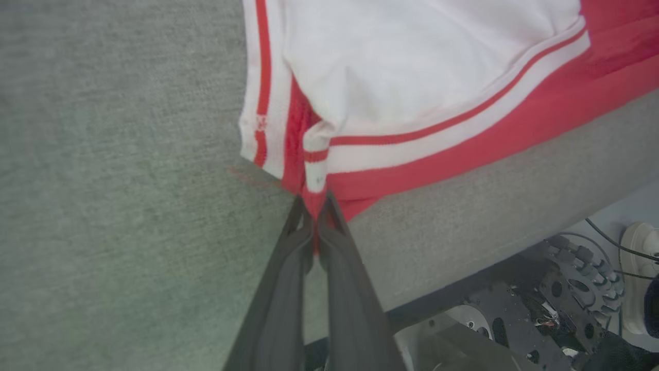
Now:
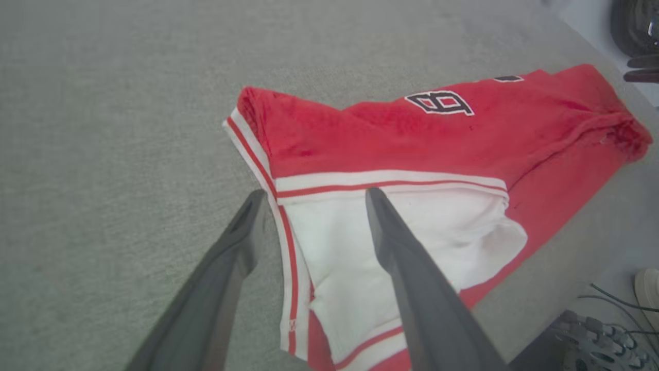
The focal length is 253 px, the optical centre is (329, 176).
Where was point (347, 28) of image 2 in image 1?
out of view
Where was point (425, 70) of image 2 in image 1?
out of view
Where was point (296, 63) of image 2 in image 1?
out of view
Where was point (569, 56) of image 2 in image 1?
out of view
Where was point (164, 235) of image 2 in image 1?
out of view
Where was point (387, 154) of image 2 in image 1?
out of view
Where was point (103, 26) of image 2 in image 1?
out of view
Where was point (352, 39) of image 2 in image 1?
out of view
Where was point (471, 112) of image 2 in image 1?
out of view
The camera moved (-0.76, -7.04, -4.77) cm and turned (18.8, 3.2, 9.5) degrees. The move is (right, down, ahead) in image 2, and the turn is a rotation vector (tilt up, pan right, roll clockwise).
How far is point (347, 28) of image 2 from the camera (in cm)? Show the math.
In image 1: out of view, so can't triangulate
Depth ≈ 27.3 cm
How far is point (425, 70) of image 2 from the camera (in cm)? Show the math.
In image 1: out of view, so can't triangulate
Depth ≈ 26.2 cm
